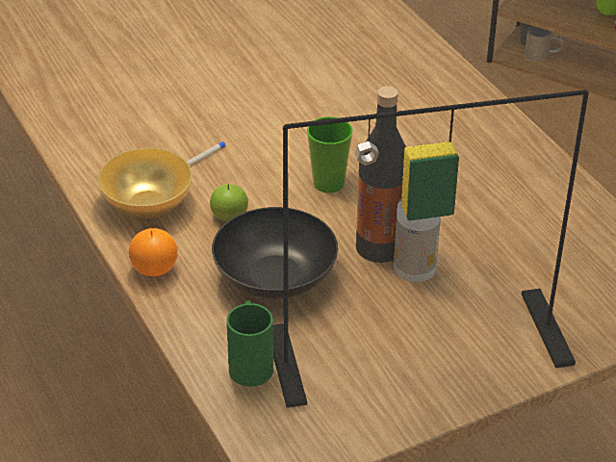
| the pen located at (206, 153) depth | 2.4 meters |
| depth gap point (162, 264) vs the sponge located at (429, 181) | 0.3 meters |
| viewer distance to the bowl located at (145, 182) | 2.4 meters |
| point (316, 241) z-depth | 2.2 meters |
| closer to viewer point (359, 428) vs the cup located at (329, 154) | Point (359, 428) |
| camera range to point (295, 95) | 2.6 meters |
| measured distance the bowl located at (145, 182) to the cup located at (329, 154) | 0.3 meters |
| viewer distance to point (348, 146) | 2.3 meters |
